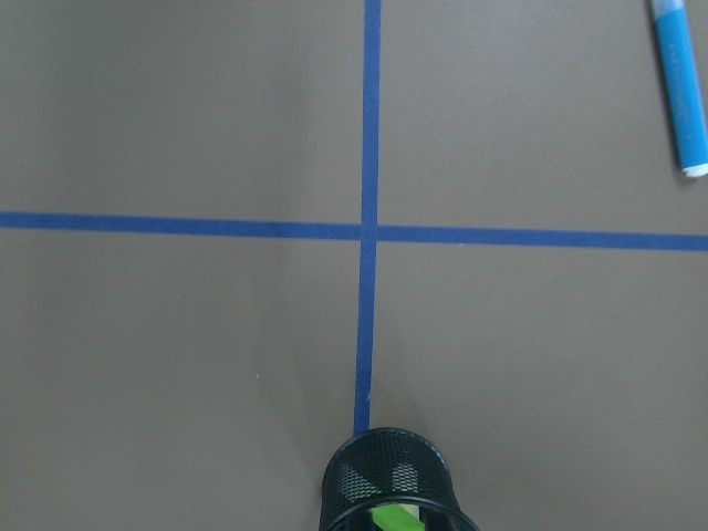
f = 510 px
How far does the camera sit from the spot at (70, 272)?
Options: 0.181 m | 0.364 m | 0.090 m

0.364 m

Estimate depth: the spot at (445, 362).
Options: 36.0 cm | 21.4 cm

36.0 cm

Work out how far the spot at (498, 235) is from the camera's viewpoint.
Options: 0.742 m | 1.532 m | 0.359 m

0.359 m

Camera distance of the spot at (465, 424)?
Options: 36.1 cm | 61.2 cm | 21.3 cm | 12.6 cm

36.1 cm

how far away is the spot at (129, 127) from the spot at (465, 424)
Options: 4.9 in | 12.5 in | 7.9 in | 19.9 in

12.5 in

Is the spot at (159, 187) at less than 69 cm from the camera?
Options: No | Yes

Yes

